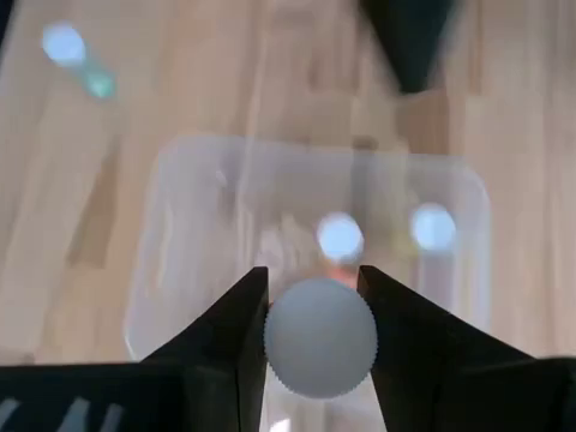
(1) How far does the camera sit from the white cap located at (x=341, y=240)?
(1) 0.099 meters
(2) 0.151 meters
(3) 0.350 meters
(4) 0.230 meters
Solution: 4
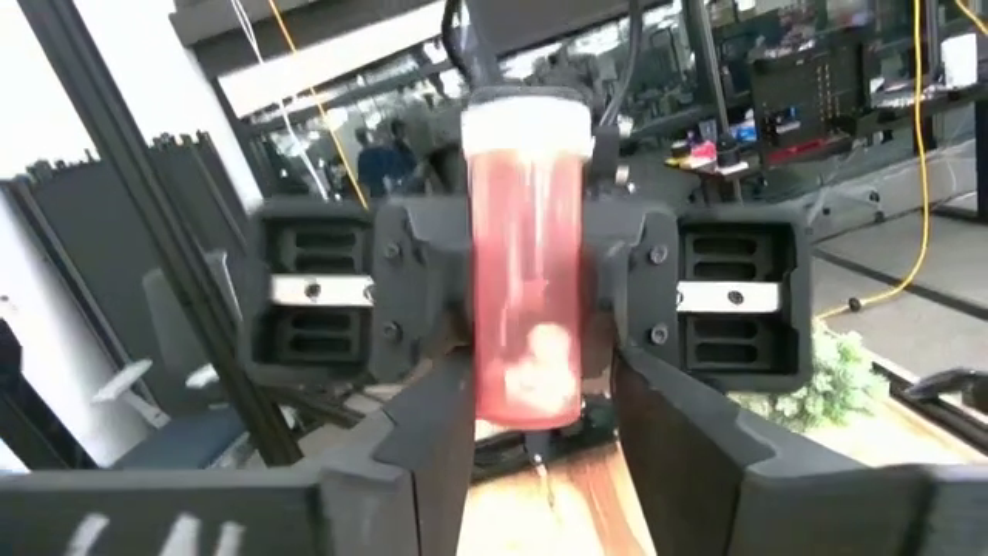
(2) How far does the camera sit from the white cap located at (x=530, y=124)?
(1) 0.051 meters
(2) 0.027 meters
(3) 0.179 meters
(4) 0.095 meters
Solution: 4
